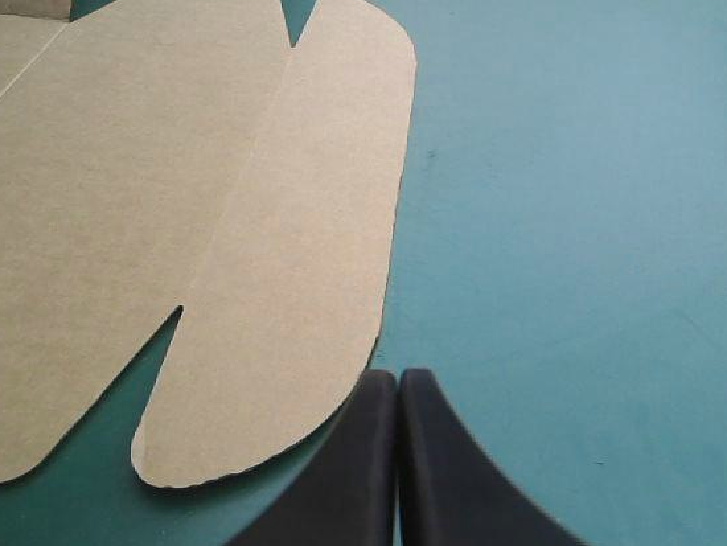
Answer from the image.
Tell me by how much pixel column 504, row 44 is farther from the camera than pixel column 192, row 545.
Seen from the camera, pixel column 504, row 44 lies further off than pixel column 192, row 545 by about 29.1 cm.
Tell me by how much pixel column 235, row 103 is farther from the camera than pixel column 680, row 385.
Seen from the camera, pixel column 235, row 103 lies further off than pixel column 680, row 385 by about 12.3 cm.
Tell me by how much pixel column 542, row 85 is farther from the camera than pixel column 535, row 391.
Seen from the camera, pixel column 542, row 85 lies further off than pixel column 535, row 391 by about 19.2 cm.
For this image, determine the depth of pixel column 94, row 271.
Relative to the camera, pixel column 94, row 271 sits at a depth of 34.2 cm.
How much distance lies between pixel column 542, row 85 and pixel column 504, row 44, point to point?
A string stretched from pixel column 542, row 85 to pixel column 504, row 44 would measure 6.6 cm.
Taking depth into account, what's the distance between pixel column 535, row 391 and pixel column 680, row 385?
Straight-line distance, pixel column 535, row 391 to pixel column 680, row 385: 7.6 cm.
